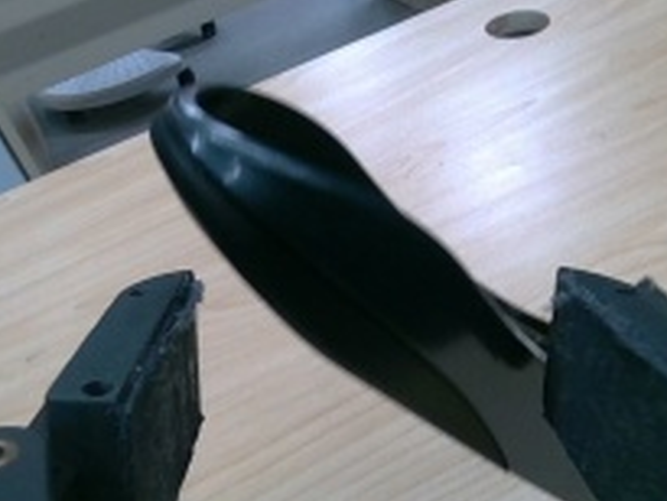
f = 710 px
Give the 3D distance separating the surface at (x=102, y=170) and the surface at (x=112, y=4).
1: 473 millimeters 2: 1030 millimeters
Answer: 2
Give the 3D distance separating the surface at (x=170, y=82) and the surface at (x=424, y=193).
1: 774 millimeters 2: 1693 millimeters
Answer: 2
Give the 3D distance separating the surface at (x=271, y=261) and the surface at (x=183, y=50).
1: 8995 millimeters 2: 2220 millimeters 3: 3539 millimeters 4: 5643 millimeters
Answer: 2
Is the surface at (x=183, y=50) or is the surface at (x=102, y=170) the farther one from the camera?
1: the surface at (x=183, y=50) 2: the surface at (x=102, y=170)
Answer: 1
